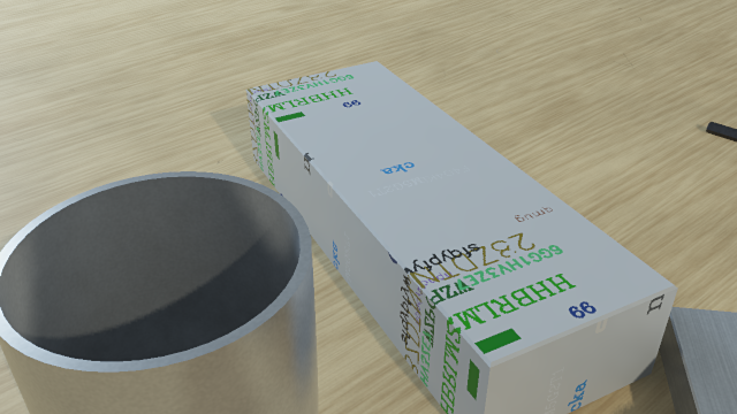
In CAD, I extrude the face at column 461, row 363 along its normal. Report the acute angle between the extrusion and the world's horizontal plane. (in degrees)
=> 0
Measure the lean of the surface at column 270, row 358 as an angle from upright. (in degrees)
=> 0
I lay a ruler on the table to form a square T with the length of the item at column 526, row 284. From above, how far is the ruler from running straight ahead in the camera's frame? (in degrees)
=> 63
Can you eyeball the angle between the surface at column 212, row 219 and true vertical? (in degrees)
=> 0
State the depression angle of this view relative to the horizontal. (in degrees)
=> 35
